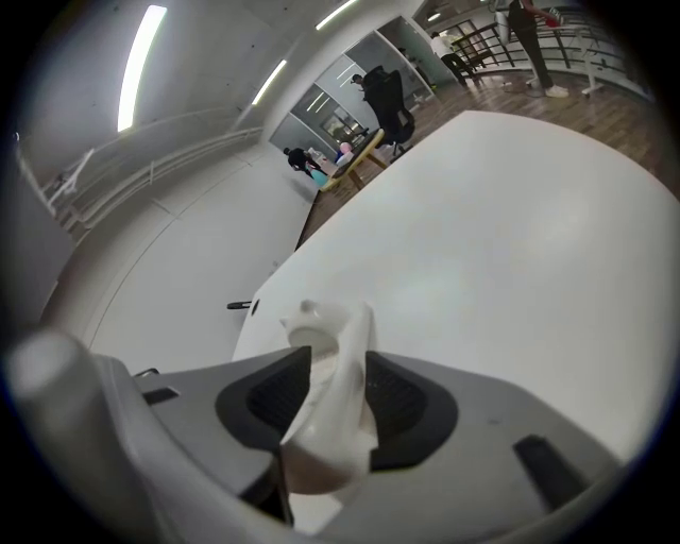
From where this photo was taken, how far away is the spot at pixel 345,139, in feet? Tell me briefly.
About 13 ft from the camera.
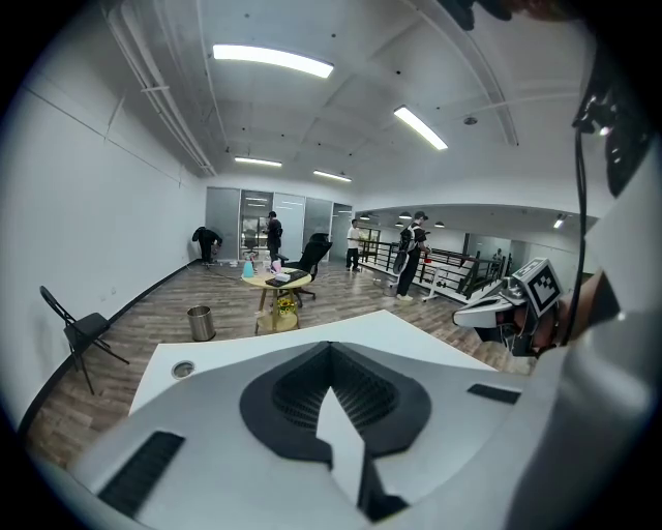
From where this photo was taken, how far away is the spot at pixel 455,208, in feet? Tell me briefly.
About 10 ft from the camera.
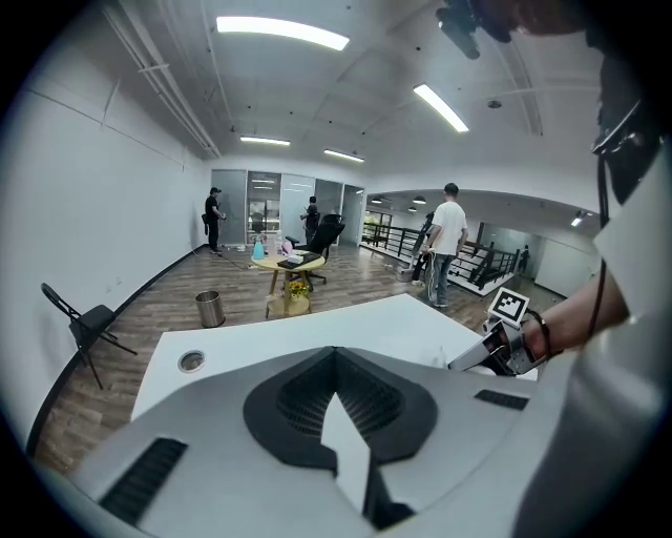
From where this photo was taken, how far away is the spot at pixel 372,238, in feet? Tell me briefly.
About 20 ft from the camera.
